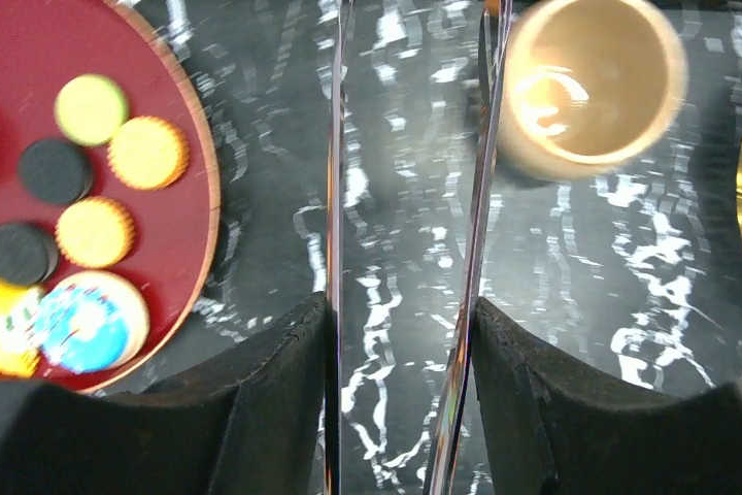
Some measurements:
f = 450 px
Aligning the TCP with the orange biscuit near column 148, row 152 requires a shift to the left.
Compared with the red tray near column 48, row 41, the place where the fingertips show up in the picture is lower.
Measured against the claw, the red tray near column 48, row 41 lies left.
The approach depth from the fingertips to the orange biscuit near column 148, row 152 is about 16.0 cm.
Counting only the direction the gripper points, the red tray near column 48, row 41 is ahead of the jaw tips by 21.6 cm.
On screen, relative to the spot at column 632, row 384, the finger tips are higher.
